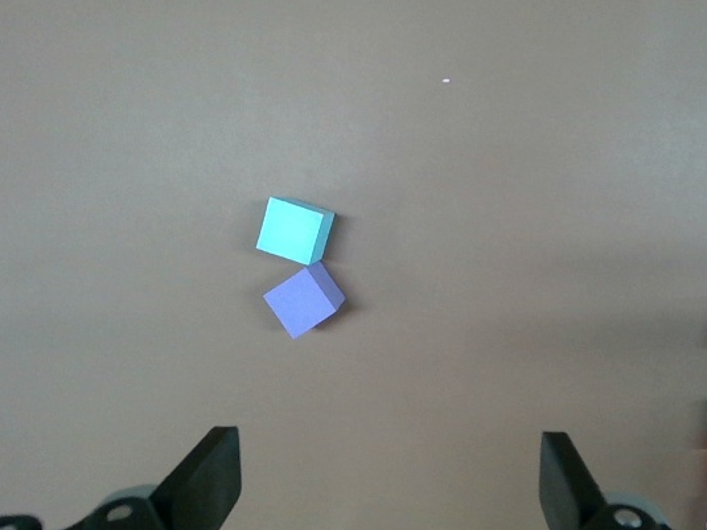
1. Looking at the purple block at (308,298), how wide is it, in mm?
75 millimeters
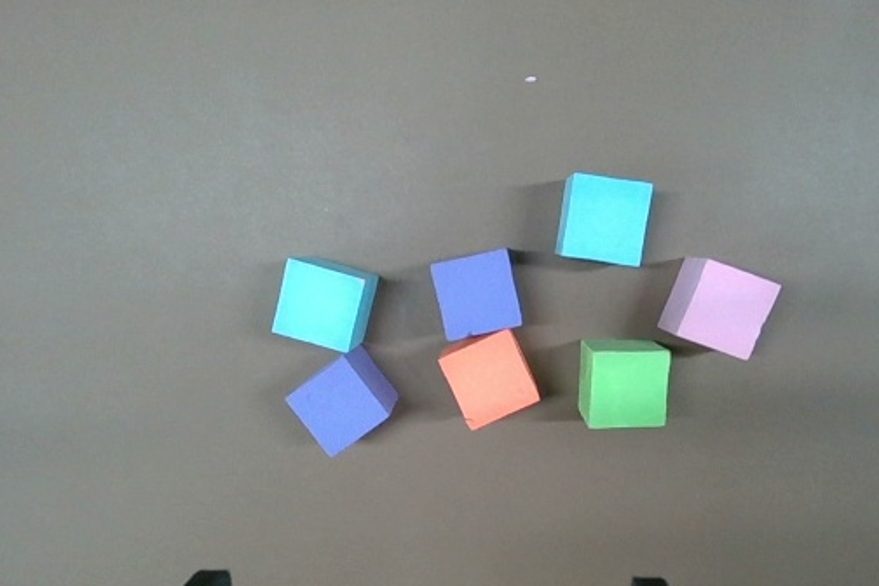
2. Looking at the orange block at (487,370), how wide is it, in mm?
59 millimeters
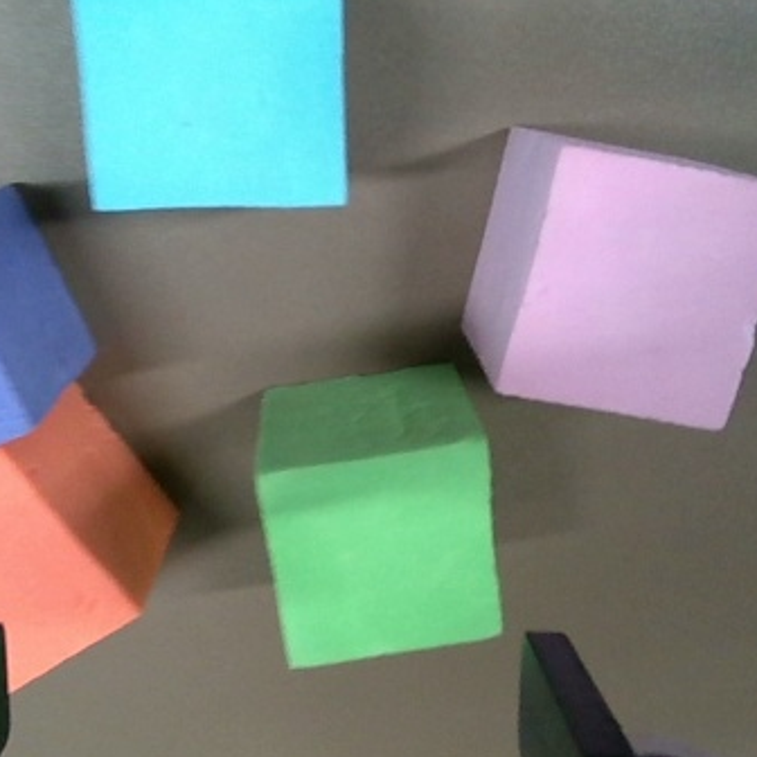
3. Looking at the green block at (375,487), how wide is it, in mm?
59 millimeters
